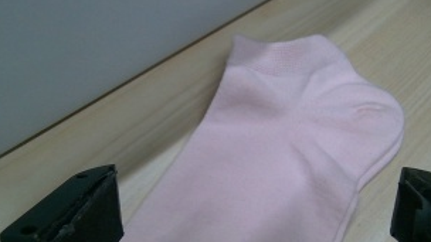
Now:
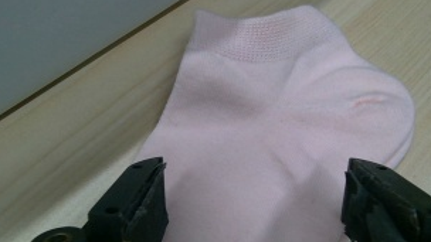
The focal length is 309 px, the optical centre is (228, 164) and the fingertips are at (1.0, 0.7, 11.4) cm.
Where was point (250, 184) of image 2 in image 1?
[275, 168]
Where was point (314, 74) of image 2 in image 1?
[324, 87]
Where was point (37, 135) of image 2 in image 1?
[106, 125]
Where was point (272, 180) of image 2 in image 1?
[293, 166]
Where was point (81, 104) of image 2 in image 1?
[141, 103]
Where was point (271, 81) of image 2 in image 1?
[291, 91]
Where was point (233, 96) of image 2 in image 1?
[262, 101]
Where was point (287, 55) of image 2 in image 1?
[303, 72]
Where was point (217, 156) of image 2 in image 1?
[249, 146]
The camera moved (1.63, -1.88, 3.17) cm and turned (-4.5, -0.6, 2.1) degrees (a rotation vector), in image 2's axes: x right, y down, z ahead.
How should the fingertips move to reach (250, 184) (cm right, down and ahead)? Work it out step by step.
Same point in image 1: (275, 168)
Lens distortion: small
Corrected for the turn = (275, 168) rotated by (4.5, 0.6, -2.1) degrees = (278, 142)
Shift in y = 142 - 184 = -42 px
Pixels from centre = 142 - 164 = -22 px
Depth = (focal length * move down - pixels from centre * move ahead) / shift = (309 * (-1.88) - (-22) * 3.17) / (-42) = (-580.92 - (-69.74)) / (-42) = -511.18 / (-42) = 12.2 cm
Right of the camera = (x - centre x) * depth / focal length = (250 - 228) * 12.2 / 309 = 0.9 cm
Down from the camera = (y - centre y) * depth / focal length = (184 - 164) * 12.2 / 309 = 0.8 cm
From the fingertips = (right, down, depth) - fingertips = (0.9, 0.8, 12.2) - (1.0, 0.7, 11.4) = (-0.1, 0.1, 0.8) cm
Between the fingers? maybe
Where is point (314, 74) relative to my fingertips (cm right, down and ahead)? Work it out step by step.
Same point in image 1: (324, 87)
Lens distortion: small
Corrected for the turn = (324, 87) rotated by (4.5, 0.6, -2.1) degrees = (326, 57)
Shift in y = 57 - 74 = -17 px
Pixels from centre = 57 - 164 = -107 px
Depth = (focal length * move down - pixels from centre * move ahead) / shift = (309 * (-1.88) - (-107) * 3.17) / (-17) = (-580.92 - (-339.19)) / (-17) = -241.73 / (-17) = 14.2 cm
Right of the camera = (x - centre x) * depth / focal length = (314 - 228) * 14.2 / 309 = 4.0 cm
Down from the camera = (y - centre y) * depth / focal length = (74 - 164) * 14.2 / 309 = -4.1 cm
From the fingertips = (right, down, depth) - fingertips = (4.0, -4.1, 14.2) - (1.0, 0.7, 11.4) = (3.0, -4.8, 2.8) cm
Between the fingers? no
